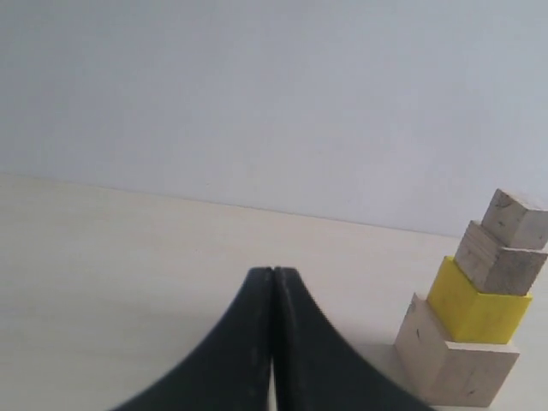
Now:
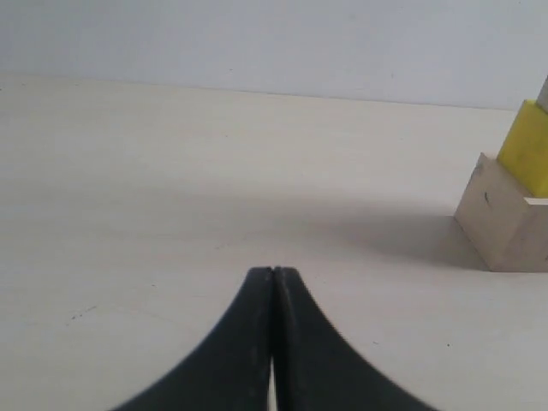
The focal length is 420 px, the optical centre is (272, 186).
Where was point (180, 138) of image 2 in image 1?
[154, 251]
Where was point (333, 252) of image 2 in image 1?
hidden
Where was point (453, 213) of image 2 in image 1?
[393, 342]
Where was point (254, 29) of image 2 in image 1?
[231, 154]
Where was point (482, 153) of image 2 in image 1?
[415, 293]
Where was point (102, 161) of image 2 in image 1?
[80, 273]
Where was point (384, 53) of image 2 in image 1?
[343, 181]
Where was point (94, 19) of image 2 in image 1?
[89, 136]
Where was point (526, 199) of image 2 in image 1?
[446, 343]
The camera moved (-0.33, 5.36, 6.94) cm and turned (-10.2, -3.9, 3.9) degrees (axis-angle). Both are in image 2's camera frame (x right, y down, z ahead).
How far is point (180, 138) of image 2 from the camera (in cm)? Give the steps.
Same point in image 1: (154, 251)
Lens distortion: small
With the camera's turn undone = (154, 251) rotated by (10.2, 3.9, -3.9) degrees = (188, 182)
Parallax in y = 182 - 138 = 44 px
Pixels from centre = 182 - 186 = -4 px
Depth = (focal length × move down - pixels from centre × move ahead) / parallax = (420 × 5.36 - (-4) × 6.94) / 44 = (2251.2 - (-27.76)) / 44 = 2278.96 / 44 = 51.8 cm
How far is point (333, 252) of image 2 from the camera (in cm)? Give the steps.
Same point in image 1: hidden, so can't triangulate
Depth by eye ≈ 38.5 cm
